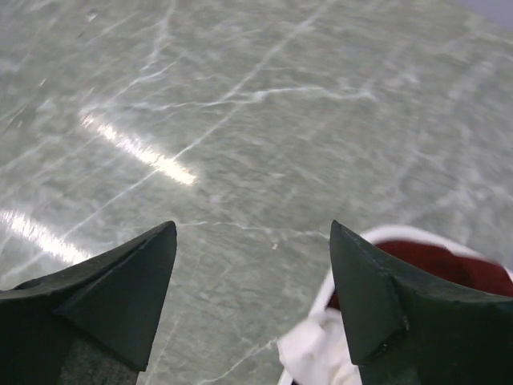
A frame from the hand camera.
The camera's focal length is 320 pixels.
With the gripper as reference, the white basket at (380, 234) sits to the right.
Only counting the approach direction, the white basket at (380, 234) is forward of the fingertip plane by 7 cm.
